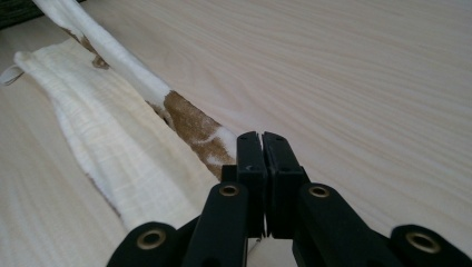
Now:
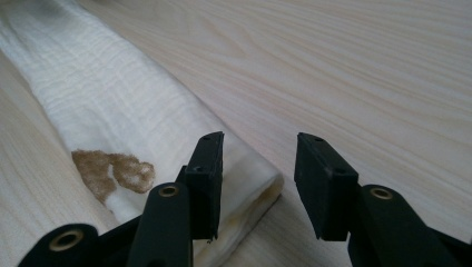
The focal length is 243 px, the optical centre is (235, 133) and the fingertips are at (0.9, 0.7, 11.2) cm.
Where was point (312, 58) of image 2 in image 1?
[299, 115]
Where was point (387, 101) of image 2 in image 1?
[361, 159]
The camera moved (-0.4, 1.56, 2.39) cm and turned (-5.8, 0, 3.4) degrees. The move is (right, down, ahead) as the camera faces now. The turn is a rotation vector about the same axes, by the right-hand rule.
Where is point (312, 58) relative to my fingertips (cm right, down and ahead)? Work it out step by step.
In image 1: (299, 115)
Lens distortion: small
With the camera's turn undone = (299, 115) rotated by (5.8, 0, -3.4) degrees = (298, 86)
Parallax in y = 86 − 58 = 28 px
Pixels from centre = 86 − 133 = -47 px
Depth = (focal length × move down − pixels from centre × move ahead) / parallax = (243 × 1.56 − (-47) × 2.39) / 28 = (379.08 − (-112.33)) / 28 = 491.41 / 28 = 17.6 cm
Right of the camera = (x − centre x) × depth / focal length = (312 − 235) × 17.6 / 243 = 5.6 cm
Down from the camera = (y − centre y) × depth / focal length = (58 − 133) × 17.6 / 243 = -5.4 cm
Offset = (right, down, depth) − fingertips = (5.6, -5.4, 17.6) − (0.9, 0.7, 11.2) = (4.7, -6.1, 6.4) cm
If I closed now, would that point be between the fingertips? no
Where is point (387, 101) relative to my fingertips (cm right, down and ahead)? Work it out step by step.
In image 1: (361, 159)
Lens distortion: small
With the camera's turn undone = (361, 159) rotated by (5.8, 0, -3.4) degrees = (361, 127)
Parallax in x = 361 − 387 = -26 px
Pixels from centre = 361 − 235 = 126 px
Depth = (focal length × move right − pixels from centre × move ahead) / parallax = (243 × (-0.4) − 126 × 2.39) / (-26) = (-97.2 − 301.14) / (-26) = -398.34 / (-26) = 15.3 cm
Right of the camera = (x − centre x) × depth / focal length = (387 − 235) × 15.3 / 243 = 9.6 cm
Down from the camera = (y − centre y) × depth / focal length = (101 − 133) × 15.3 / 243 = -2.0 cm
Offset = (right, down, depth) − fingertips = (9.6, -2.0, 15.3) − (0.9, 0.7, 11.2) = (8.7, -2.7, 4.1) cm
If I closed now, would that point be between the fingertips? no
